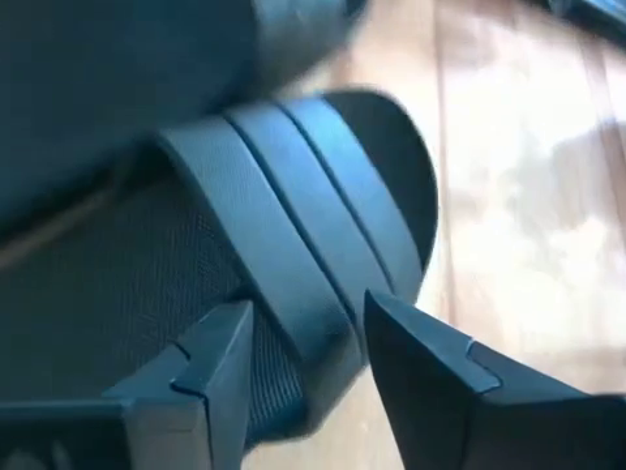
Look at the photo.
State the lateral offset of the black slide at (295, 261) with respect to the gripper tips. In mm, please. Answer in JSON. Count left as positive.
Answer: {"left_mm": 7}
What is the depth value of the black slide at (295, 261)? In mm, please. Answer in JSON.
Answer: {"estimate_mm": 109}
